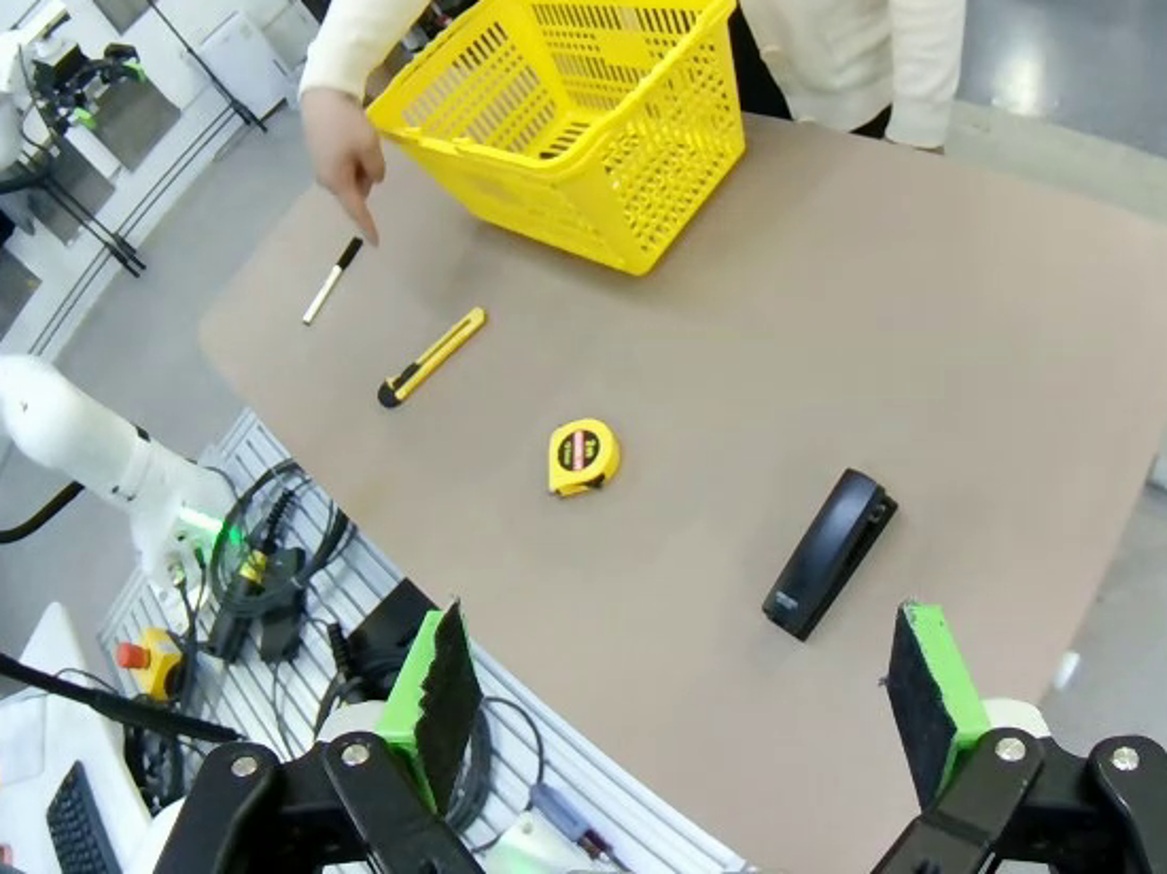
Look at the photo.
- With pixel x growing to the right, is the x of the black stapler minus the x of the yellow tape measure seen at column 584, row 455 positive or negative?
[A] negative [B] positive
- [B] positive
- Which way does the black stapler slide in the picture if it's pulled away from the yellow tape measure, left or right?
[A] left [B] right
- [B] right
